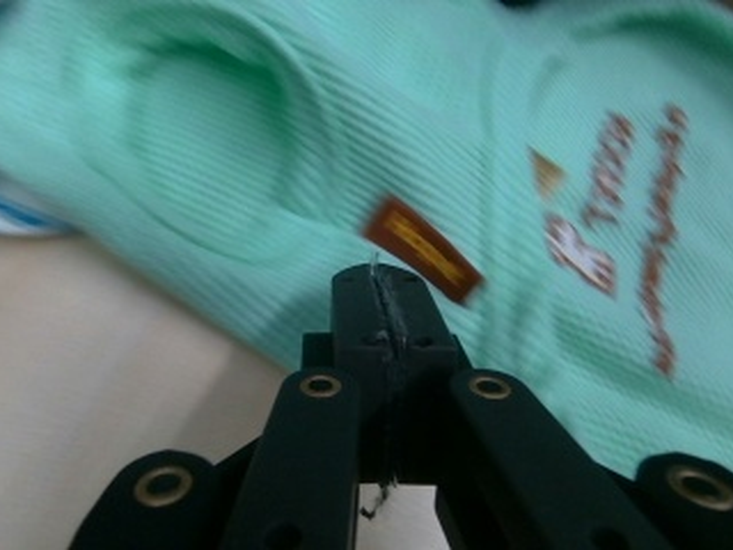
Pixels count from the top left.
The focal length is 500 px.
Which is the far one, the spot at pixel <475, 37> or the spot at pixel <479, 287>?
(A) the spot at pixel <479, 287>
(B) the spot at pixel <475, 37>
B
Say which is more distant from the camera: the spot at pixel <257, 223> or the spot at pixel <456, 129>.
(A) the spot at pixel <456, 129>
(B) the spot at pixel <257, 223>
A
Range to the spot at pixel <454, 221>?
(A) 57 millimetres
(B) 15 millimetres
(C) 110 millimetres
(D) 30 millimetres
C
Where along the depth axis is the spot at pixel <67, 228>, counting from the camera?
(A) 114 millimetres
(B) 59 millimetres
(C) 219 millimetres
(D) 31 millimetres
A
Tell me how far into the scene the spot at pixel <427, 503> sits, measured from the camera.
(A) 9 millimetres
(B) 20 millimetres
(C) 95 millimetres
(D) 44 millimetres
C
How much is the distance from the spot at pixel <454, 221> to the spot at pixel <456, 129>?
(A) 55 millimetres
(B) 109 millimetres
(C) 28 millimetres
C
